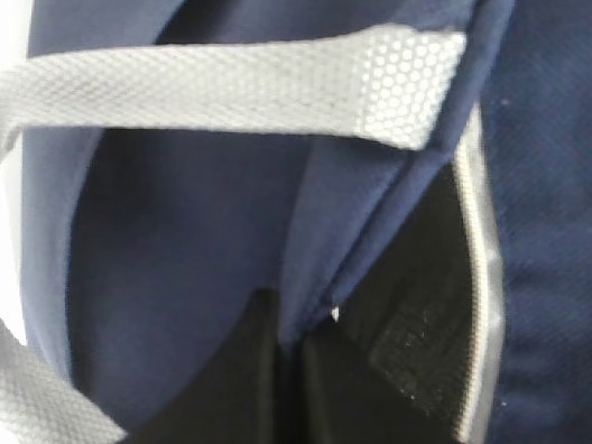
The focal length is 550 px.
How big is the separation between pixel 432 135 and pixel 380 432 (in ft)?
0.172

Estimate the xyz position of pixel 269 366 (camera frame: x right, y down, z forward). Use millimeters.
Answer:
(-4, 23, 87)

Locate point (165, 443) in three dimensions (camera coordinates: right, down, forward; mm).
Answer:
(-15, 25, 63)

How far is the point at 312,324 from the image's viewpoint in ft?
0.328

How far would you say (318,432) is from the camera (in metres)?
0.070

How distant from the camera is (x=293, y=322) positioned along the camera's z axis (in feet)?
0.334

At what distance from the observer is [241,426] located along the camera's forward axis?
6.8 cm

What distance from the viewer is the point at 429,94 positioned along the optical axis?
96mm

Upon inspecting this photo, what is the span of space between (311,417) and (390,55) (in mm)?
59

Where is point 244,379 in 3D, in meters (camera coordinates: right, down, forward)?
(-0.007, 0.023, 0.081)

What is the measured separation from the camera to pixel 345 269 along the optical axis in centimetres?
10.2

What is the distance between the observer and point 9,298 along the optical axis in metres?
0.264

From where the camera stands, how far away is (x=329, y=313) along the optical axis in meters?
0.104

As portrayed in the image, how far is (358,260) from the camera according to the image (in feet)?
0.335
